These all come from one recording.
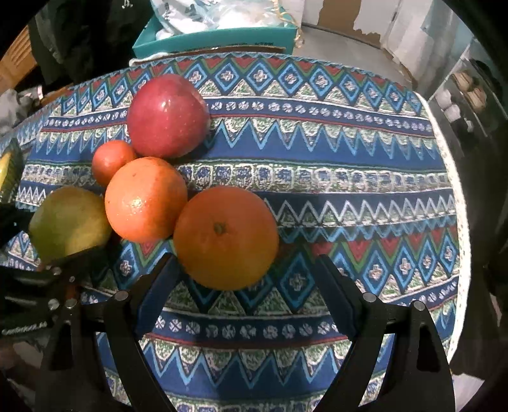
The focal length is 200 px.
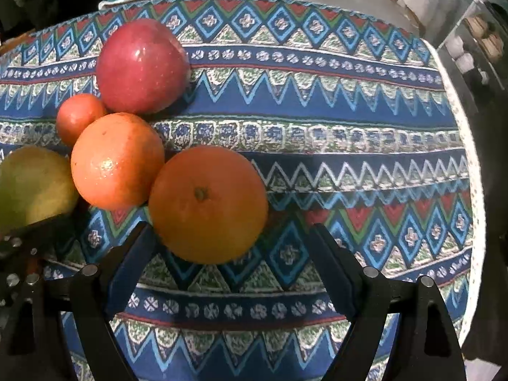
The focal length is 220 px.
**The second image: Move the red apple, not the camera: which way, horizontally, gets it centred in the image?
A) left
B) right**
B

